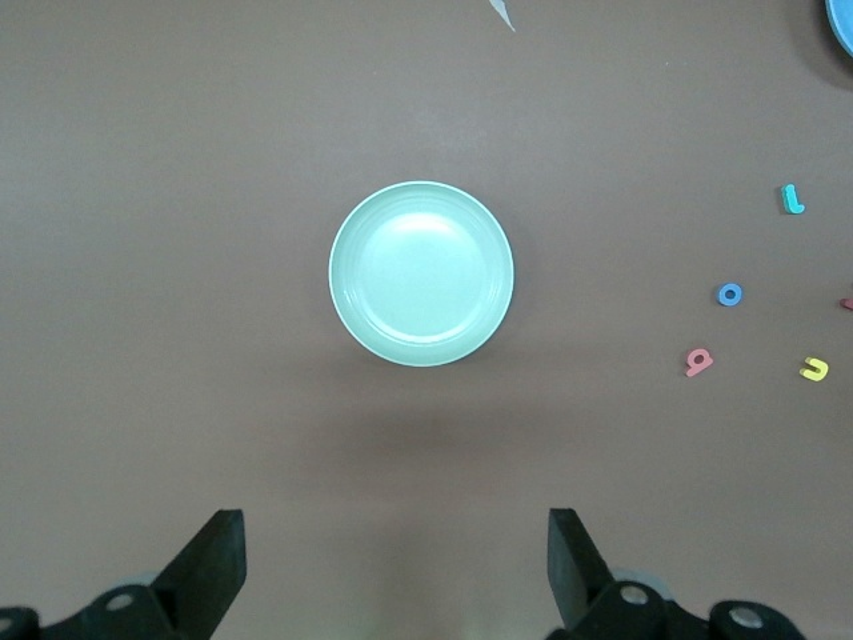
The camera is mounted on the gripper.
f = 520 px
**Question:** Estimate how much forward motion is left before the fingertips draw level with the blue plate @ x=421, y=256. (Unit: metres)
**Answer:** That'd be 0.41 m.

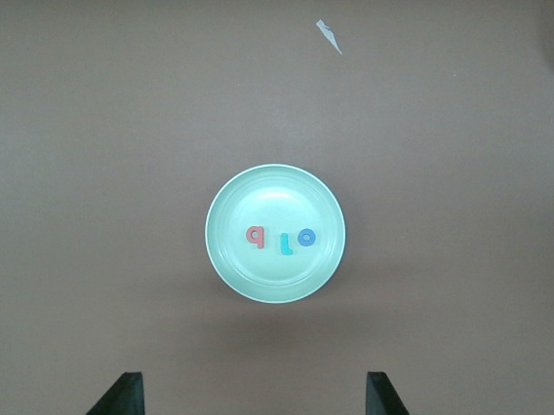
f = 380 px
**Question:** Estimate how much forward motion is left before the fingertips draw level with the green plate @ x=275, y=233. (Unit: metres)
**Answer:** That'd be 0.39 m.

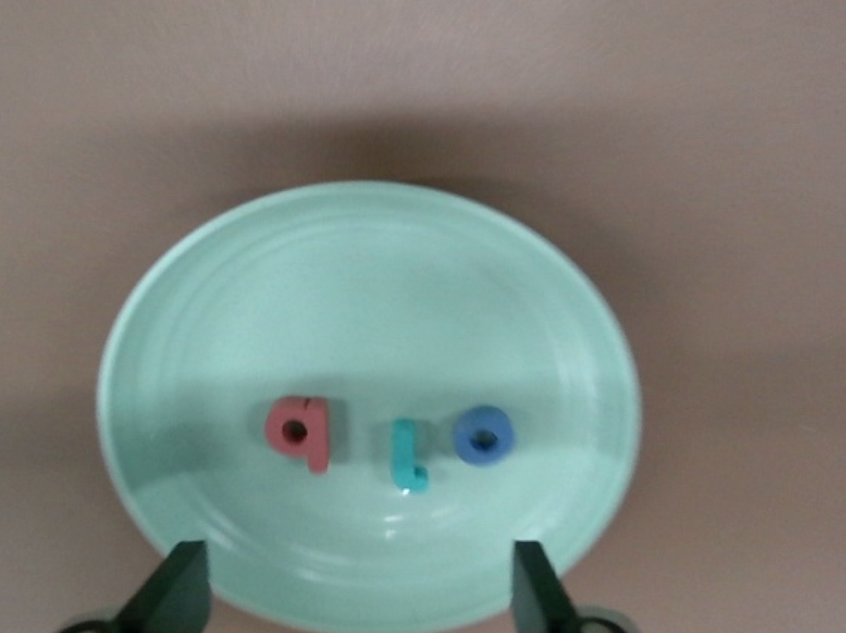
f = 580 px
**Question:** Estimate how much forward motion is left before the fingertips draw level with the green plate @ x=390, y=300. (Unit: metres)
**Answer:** That'd be 0.06 m.

